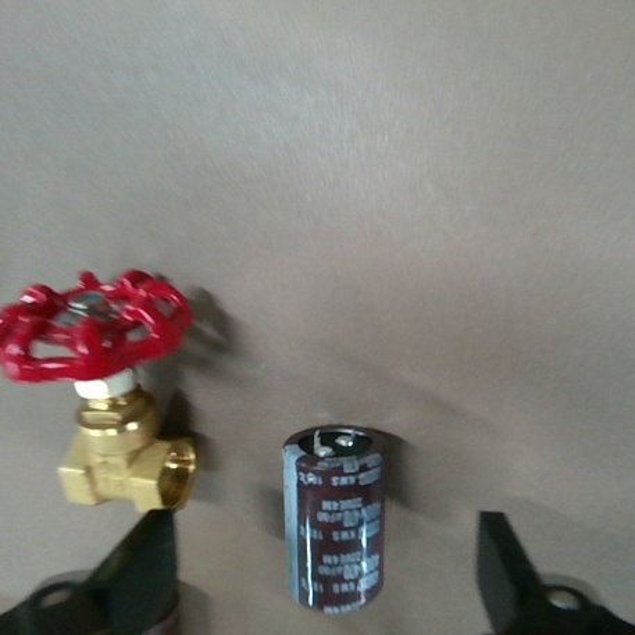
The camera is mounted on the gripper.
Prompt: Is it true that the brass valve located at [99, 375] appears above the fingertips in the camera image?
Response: Yes.

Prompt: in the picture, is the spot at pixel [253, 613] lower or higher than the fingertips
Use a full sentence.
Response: In the picture, the spot at pixel [253, 613] appears lower than the fingertips.

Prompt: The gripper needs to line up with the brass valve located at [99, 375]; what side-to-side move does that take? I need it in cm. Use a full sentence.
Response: The horizontal offset in the image from the tool tip to the brass valve located at [99, 375] is 5.4 centimeters left.

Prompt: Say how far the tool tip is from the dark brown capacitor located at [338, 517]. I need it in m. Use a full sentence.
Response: The distance separating the dark brown capacitor located at [338, 517] from the fingertips is 0.023 meters.

